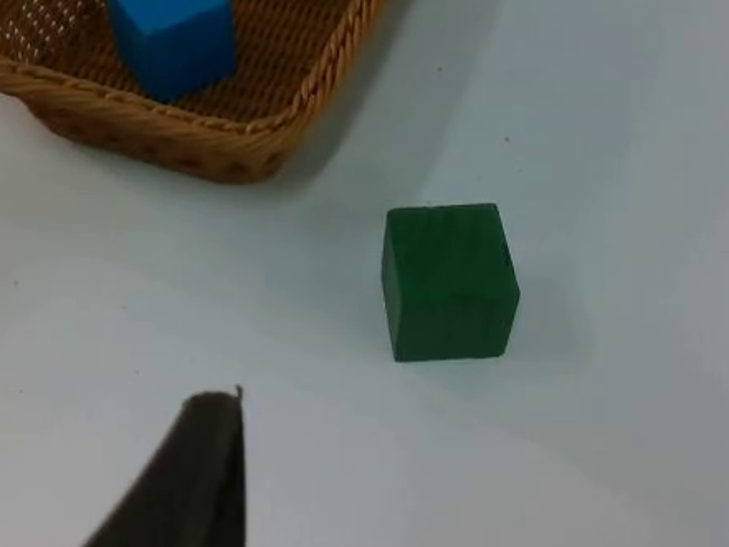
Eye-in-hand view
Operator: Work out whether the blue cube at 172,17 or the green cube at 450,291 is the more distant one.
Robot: The blue cube
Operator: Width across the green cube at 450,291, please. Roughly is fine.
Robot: 6 cm
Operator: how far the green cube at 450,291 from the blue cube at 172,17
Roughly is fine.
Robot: 20 cm
